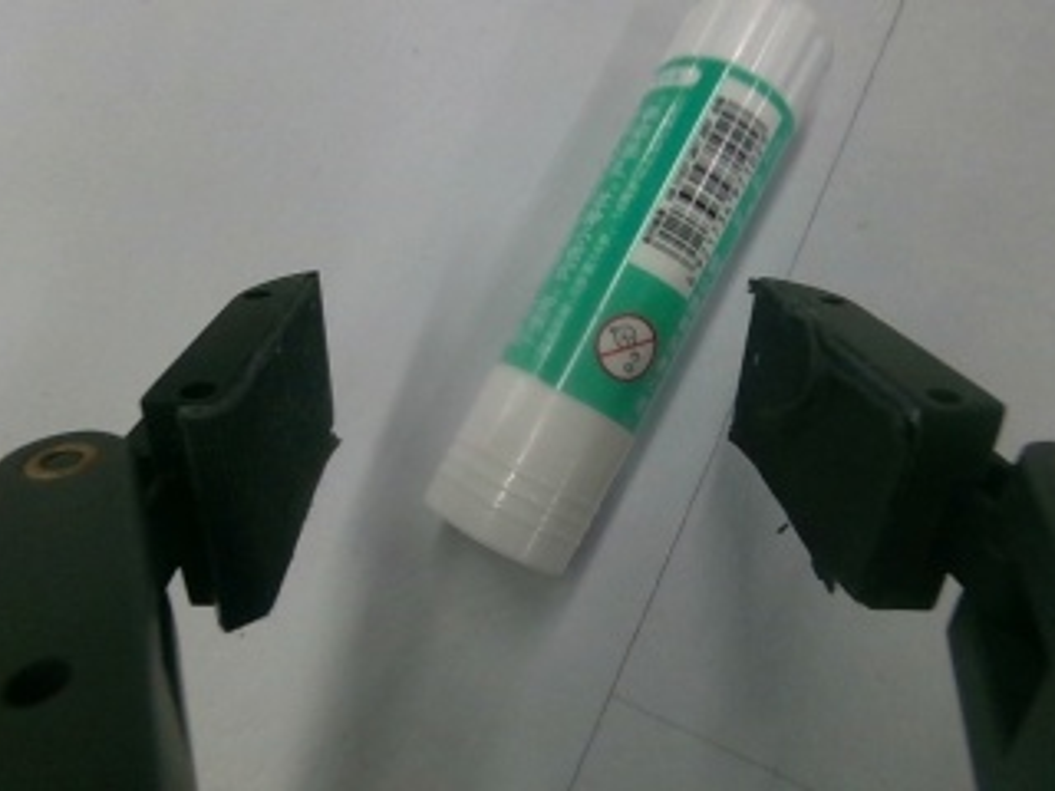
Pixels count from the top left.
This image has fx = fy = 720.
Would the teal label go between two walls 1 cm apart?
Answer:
no
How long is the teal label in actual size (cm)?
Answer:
Approximately 5.6 cm.
